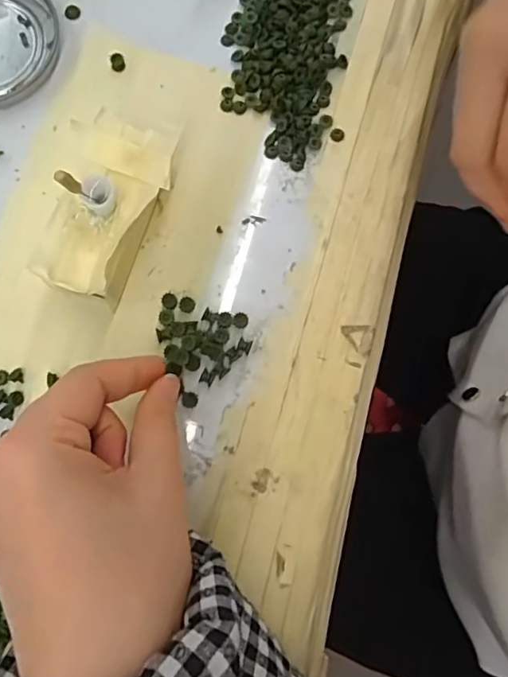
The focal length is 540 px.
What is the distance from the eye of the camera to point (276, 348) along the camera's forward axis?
0.264m

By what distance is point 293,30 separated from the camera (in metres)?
0.272

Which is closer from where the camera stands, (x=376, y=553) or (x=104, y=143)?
(x=104, y=143)

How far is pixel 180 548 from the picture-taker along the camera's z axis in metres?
0.185

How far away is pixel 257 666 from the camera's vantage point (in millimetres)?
202

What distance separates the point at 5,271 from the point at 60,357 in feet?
0.172

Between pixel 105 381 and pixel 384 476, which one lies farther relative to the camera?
pixel 384 476

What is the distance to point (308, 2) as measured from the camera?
0.922 ft

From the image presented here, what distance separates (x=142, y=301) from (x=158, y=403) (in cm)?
5.9

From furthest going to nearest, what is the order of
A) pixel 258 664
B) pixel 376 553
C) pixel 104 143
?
pixel 376 553 → pixel 104 143 → pixel 258 664

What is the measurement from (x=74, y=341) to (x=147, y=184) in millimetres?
82

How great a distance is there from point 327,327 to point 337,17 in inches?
6.75

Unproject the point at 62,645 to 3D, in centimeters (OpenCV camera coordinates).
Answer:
(-5.5, 8.7, 15.7)

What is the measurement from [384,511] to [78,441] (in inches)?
12.13

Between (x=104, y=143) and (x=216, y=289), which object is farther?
(x=216, y=289)

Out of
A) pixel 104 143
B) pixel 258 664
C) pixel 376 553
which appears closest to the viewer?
pixel 258 664

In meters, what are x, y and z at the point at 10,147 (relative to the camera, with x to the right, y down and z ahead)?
(-0.126, -0.099, 0.261)

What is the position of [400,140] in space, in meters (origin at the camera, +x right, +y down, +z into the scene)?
(0.076, -0.104, 0.279)

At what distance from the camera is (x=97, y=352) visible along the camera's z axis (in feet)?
0.823

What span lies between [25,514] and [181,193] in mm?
169

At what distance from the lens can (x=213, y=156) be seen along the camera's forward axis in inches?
10.67

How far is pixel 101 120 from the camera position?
235 millimetres

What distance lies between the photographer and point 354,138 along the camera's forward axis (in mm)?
277
